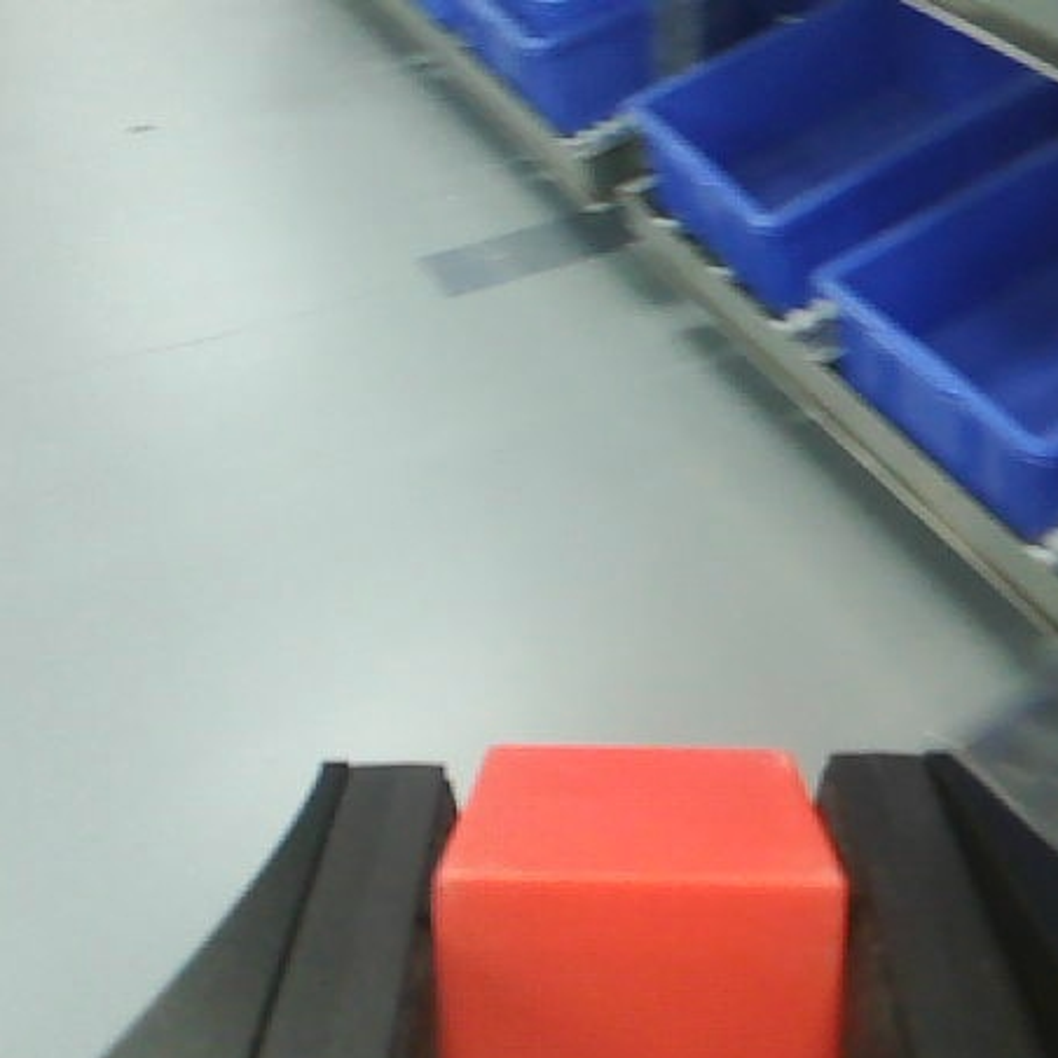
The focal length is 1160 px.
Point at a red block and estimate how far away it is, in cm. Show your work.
Position in the image: (642, 902)
Endpoints: (436, 936), (843, 936)
Size in pixels = 843 - 436 = 407 px
Actual size ≈ 3.4 cm
Depth = focal length × actual size / size in pixels = 1160 × 3.4 / 407 = 9.7 cm
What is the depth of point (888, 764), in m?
0.114
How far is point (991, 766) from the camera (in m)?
0.387
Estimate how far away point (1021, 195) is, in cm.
141.2
